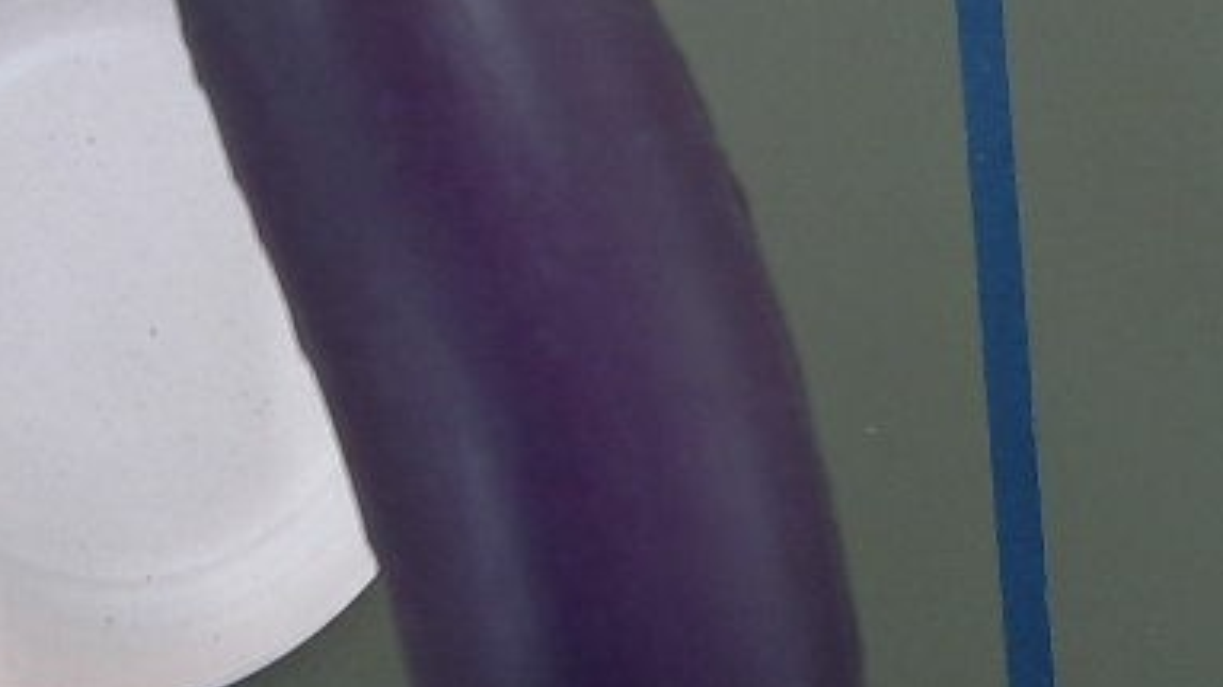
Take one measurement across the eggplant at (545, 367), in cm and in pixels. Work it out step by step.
Physical size ≈ 3.7 cm
Edge pixels: (336, 429), (774, 300)
Size in the image = √((774 - 336)² + (429 - 300)²) = 457 px
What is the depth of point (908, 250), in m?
0.340
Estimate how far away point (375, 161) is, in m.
0.107
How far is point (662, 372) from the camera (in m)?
0.108
